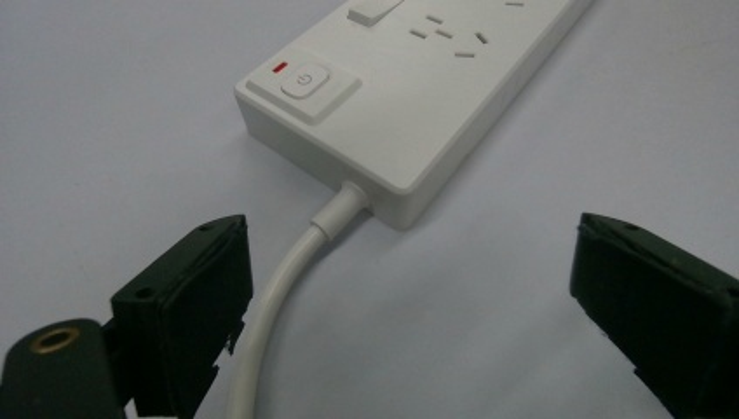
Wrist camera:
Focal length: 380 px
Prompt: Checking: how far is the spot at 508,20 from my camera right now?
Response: 16.6 cm.

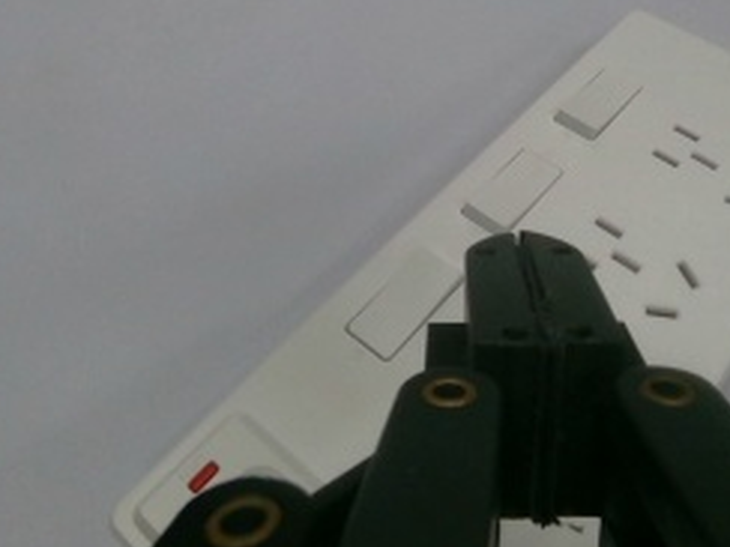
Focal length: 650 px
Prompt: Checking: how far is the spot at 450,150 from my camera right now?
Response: 21.5 cm.

